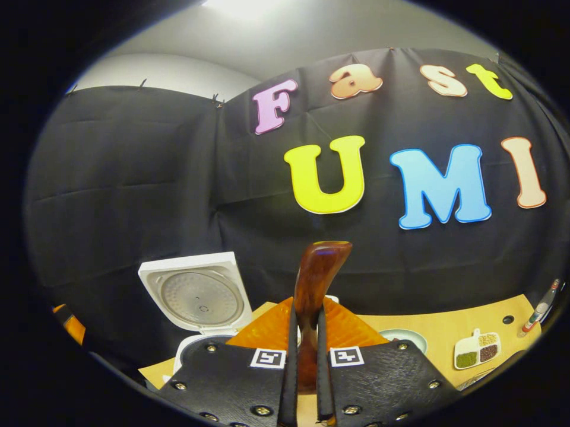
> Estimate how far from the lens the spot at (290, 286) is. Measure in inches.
33.3
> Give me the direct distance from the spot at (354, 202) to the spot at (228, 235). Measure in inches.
28.0
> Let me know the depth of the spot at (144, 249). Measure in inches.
29.8
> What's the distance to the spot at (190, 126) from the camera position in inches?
41.3
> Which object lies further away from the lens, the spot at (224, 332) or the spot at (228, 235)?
spot at (228, 235)
